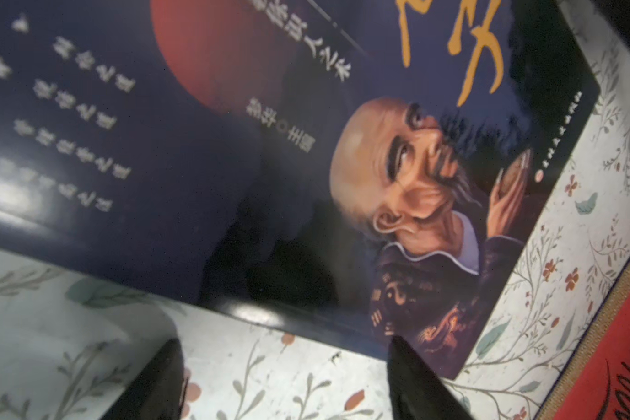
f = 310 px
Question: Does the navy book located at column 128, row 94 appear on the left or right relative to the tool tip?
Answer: Should be left.

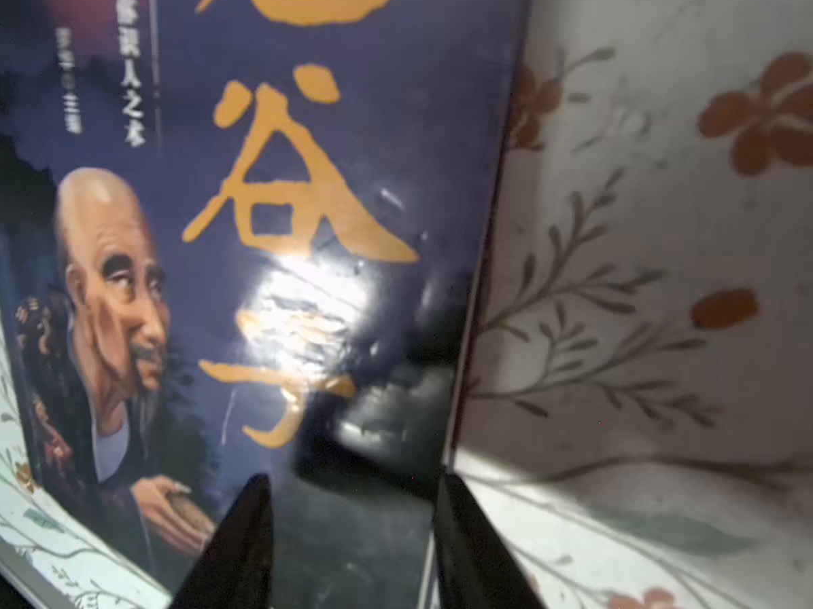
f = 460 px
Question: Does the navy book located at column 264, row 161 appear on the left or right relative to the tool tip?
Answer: Should be left.

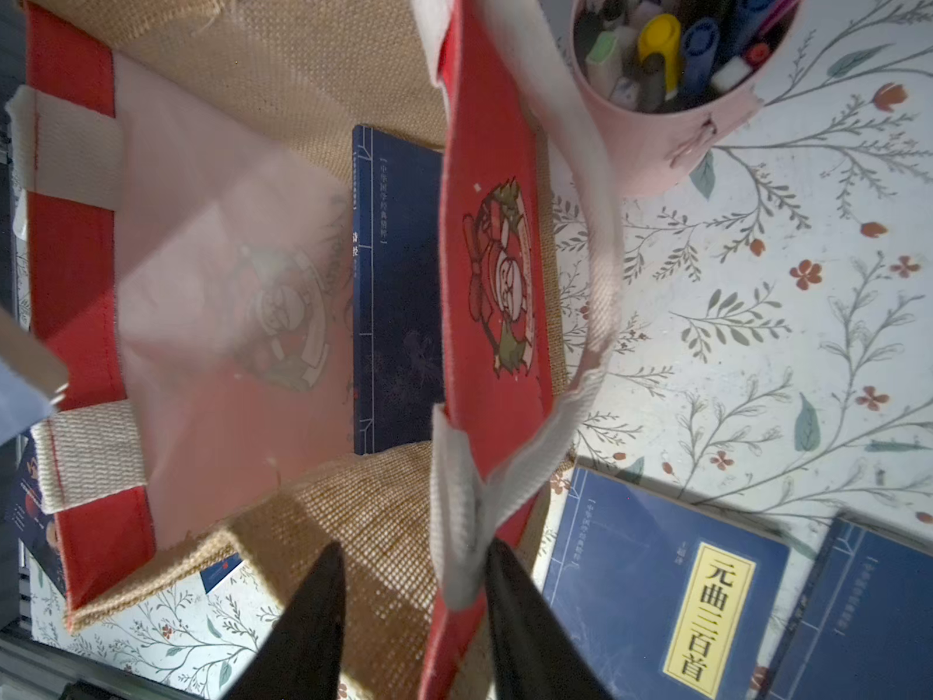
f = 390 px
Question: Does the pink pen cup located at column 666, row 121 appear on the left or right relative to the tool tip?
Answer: Should be right.

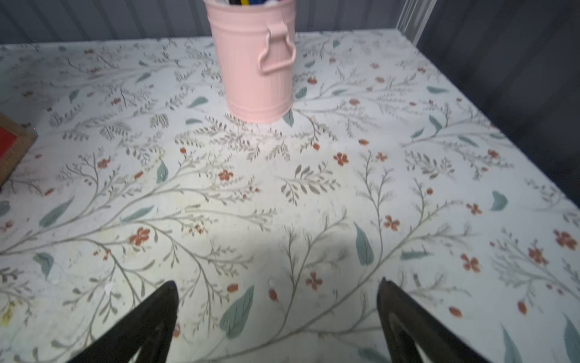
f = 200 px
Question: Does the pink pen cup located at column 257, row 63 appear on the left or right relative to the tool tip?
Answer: Should be left.

